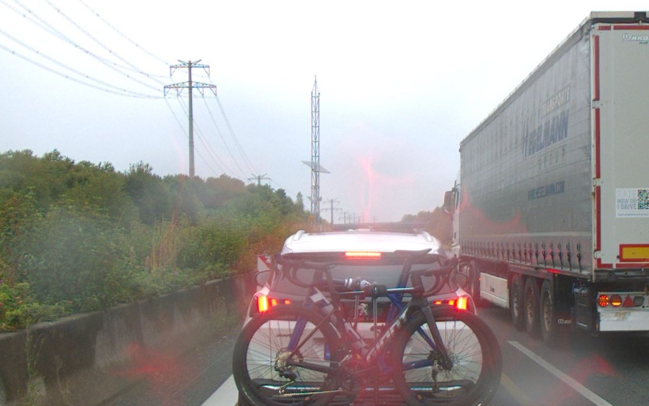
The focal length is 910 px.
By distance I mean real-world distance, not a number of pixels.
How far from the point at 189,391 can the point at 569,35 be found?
5553 millimetres

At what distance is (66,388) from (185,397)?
5.61 ft

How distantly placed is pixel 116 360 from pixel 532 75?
321 inches

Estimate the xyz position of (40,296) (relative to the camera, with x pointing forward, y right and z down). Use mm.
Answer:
(8842, -2697, 849)

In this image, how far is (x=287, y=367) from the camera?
548 cm

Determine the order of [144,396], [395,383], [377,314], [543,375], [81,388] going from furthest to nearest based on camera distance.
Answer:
[543,375], [144,396], [81,388], [377,314], [395,383]

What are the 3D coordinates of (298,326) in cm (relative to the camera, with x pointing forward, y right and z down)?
(612, -18, 79)

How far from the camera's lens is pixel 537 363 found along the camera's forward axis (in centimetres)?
1128

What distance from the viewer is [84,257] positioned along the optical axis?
9.13 m

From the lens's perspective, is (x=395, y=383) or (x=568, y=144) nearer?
(x=395, y=383)

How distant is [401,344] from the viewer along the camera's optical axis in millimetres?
5761

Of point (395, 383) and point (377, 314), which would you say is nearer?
point (395, 383)

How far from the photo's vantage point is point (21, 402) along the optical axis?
6.59 meters

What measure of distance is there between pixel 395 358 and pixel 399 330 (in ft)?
1.04

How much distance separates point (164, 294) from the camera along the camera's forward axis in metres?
11.7

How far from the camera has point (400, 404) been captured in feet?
18.0

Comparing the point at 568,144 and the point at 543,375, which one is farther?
the point at 568,144

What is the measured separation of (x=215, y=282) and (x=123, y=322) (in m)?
5.90

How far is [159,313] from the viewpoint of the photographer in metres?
11.0

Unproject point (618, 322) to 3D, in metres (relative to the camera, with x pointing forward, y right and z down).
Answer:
(10.23, 3.39, 1.31)

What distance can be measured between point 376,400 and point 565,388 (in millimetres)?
4687

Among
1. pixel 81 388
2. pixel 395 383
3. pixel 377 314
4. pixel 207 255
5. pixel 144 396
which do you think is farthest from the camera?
pixel 207 255

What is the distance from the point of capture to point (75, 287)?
9008mm
